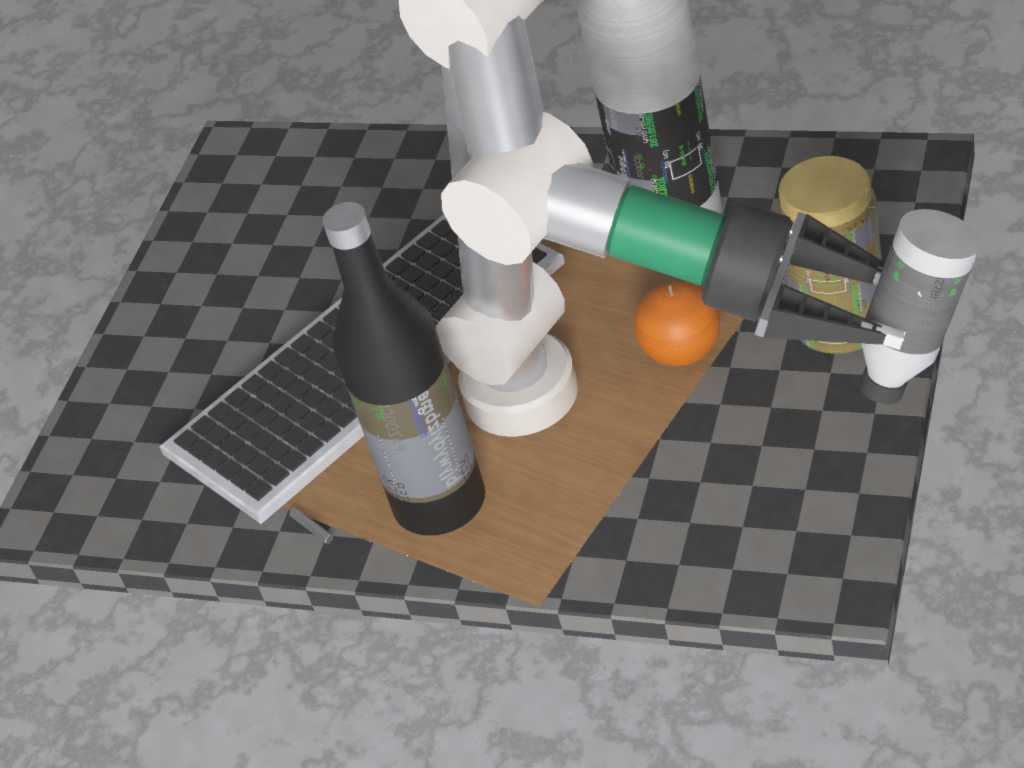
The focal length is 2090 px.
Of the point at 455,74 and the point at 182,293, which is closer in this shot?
the point at 455,74

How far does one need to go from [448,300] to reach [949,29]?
154.9 centimetres

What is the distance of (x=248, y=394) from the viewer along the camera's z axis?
1755mm

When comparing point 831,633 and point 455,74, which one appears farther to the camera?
point 831,633

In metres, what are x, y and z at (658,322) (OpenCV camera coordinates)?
(0.116, -0.049, 1.663)

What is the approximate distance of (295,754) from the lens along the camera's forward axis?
2.412 m

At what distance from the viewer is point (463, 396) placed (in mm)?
1685

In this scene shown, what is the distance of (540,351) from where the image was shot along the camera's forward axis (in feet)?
5.462

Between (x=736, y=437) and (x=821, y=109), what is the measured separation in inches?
58.17

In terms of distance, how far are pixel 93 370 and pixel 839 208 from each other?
0.681 metres

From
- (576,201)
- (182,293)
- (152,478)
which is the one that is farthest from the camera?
(182,293)

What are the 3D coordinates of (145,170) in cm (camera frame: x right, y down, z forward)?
(-56.7, -33.0, 323.6)

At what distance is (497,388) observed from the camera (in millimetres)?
1673

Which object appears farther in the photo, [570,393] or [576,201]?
[570,393]

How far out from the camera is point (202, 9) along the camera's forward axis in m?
3.514

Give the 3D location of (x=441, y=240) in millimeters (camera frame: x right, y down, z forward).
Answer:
(-62, -126, 1843)

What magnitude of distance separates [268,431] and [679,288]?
0.358 metres

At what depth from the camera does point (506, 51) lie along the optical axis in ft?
4.483

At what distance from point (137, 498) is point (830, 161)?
0.623 meters

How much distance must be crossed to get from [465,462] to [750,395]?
0.790ft

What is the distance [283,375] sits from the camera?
176.2 cm

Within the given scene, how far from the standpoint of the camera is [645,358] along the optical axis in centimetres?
171.7

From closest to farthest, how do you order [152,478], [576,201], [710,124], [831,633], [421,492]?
[576,201], [831,633], [421,492], [152,478], [710,124]
